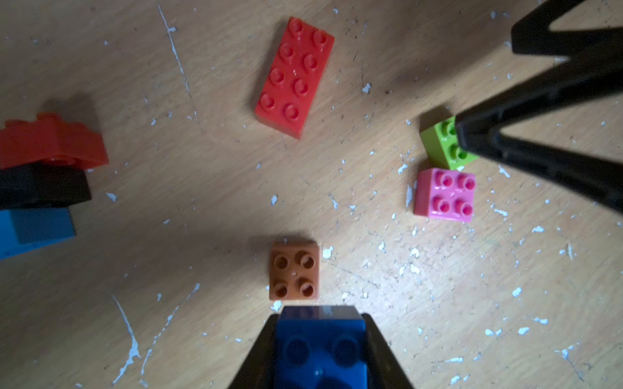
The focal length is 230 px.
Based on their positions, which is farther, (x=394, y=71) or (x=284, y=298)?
(x=394, y=71)

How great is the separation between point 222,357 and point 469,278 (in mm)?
192

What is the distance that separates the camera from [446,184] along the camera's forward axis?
15.1 centimetres

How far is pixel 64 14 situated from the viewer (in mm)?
151

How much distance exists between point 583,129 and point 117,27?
0.36 metres

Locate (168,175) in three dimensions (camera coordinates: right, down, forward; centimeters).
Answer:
(-9.7, -1.2, 15.5)

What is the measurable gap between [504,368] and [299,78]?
25.9 cm

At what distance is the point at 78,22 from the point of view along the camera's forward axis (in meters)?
0.15

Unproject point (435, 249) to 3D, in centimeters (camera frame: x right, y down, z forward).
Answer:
(9.5, 3.9, 17.2)

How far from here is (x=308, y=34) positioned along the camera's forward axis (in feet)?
0.48

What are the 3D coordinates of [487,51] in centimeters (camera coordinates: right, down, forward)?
(13.9, -10.6, 17.7)

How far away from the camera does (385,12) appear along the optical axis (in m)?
0.17

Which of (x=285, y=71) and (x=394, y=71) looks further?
(x=394, y=71)

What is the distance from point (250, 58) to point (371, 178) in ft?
0.39

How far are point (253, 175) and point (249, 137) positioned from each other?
0.084ft

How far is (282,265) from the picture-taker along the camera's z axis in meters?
0.14

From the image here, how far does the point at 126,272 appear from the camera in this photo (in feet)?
0.50

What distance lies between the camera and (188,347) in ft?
0.51

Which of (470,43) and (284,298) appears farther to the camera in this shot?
(470,43)

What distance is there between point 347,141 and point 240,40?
10.1 centimetres

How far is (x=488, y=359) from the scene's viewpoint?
175mm
